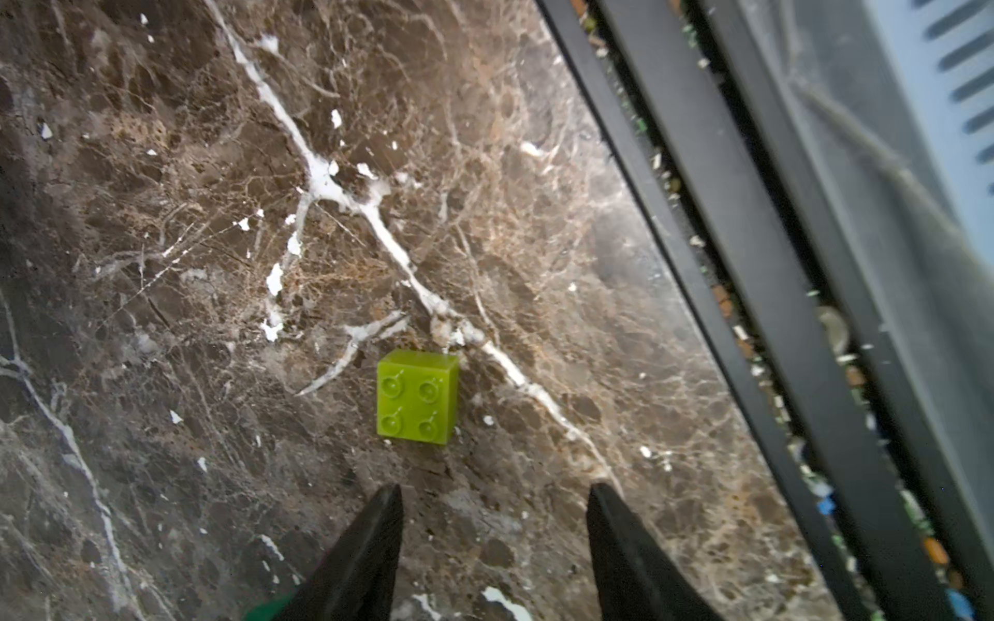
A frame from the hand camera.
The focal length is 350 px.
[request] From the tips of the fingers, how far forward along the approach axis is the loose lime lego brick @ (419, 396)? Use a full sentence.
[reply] In the pointing direction, the distance still to close between the jaws and the loose lime lego brick @ (419, 396) is 5.0 centimeters.
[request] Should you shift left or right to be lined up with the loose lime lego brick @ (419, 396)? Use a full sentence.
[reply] Relative to my fingers, the loose lime lego brick @ (419, 396) is on my left.
